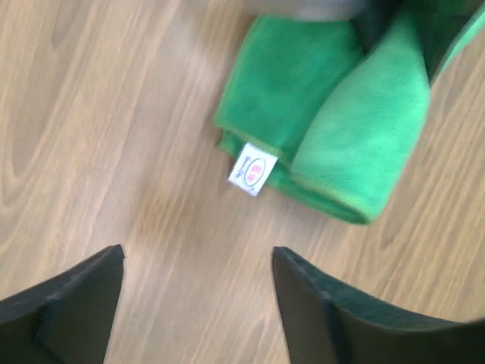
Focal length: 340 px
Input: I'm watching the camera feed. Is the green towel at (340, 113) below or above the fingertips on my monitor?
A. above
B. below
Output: A
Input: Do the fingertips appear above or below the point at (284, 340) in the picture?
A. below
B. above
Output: B
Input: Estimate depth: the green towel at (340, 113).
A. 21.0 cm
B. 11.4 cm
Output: A
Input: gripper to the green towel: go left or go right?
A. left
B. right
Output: B
